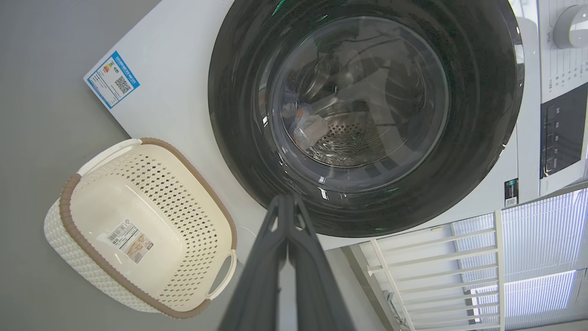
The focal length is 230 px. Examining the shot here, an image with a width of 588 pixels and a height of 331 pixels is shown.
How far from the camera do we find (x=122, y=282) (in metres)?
0.26

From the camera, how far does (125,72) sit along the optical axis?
36.5 centimetres

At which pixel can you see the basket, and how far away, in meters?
(151, 179), 0.436 meters

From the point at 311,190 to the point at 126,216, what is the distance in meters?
0.35

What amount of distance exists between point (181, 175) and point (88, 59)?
298 mm

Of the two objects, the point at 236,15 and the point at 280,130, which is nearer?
the point at 236,15

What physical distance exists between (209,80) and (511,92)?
15.80 inches

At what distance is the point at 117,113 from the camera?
0.41m

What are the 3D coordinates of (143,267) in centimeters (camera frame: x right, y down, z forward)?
(-27.9, 18.9, 40.9)

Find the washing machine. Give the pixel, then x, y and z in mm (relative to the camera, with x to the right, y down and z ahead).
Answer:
(184, 92), at (-185, -122, 368)

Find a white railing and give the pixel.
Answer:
(436, 257)

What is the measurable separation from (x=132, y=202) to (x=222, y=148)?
0.732 feet

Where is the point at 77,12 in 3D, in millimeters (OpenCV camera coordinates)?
(-440, -311, 416)

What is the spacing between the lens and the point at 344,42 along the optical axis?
1.051ft

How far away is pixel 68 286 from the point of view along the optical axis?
0.31 metres

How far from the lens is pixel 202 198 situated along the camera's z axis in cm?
46.0

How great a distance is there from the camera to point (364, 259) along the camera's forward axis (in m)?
1.50

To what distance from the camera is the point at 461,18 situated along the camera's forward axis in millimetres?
247

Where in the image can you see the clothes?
(305, 128)

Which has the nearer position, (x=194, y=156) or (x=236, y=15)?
(x=236, y=15)
